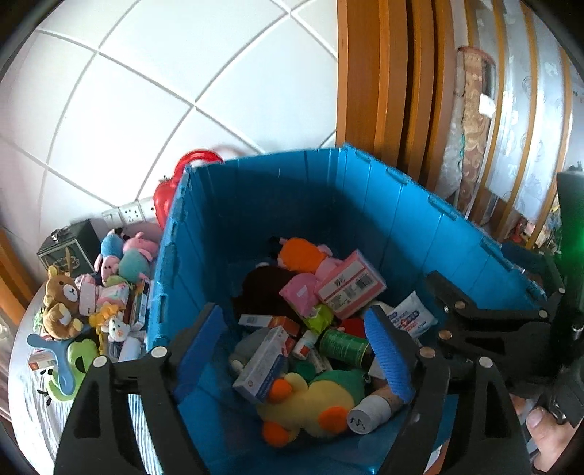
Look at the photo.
Input: What's the depth of the crate located at (x=365, y=205) in this frame? Use cm. Just the number.
Output: 48.5
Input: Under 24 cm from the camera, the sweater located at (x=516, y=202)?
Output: Not in this picture.
Input: please estimate depth for pixel (x=325, y=311)
Use cm. Just the number.
Output: 40.3
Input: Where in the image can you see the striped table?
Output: Not in the image.
Input: Which has the larger depth value, pixel (x=289, y=204) or the carton located at (x=350, y=289)?
Output: pixel (x=289, y=204)
